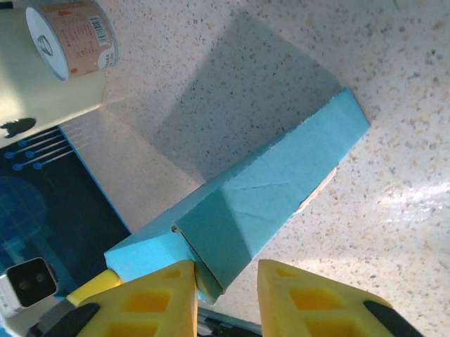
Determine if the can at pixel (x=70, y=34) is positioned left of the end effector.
yes

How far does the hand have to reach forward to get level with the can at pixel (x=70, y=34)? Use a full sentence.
Only counting the approach direction, the can at pixel (x=70, y=34) is forward of the fingertip plane by 243 mm.

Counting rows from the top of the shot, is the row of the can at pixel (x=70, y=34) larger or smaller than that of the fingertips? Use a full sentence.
The row number is smaller for the can at pixel (x=70, y=34).

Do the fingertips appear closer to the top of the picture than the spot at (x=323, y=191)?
No.

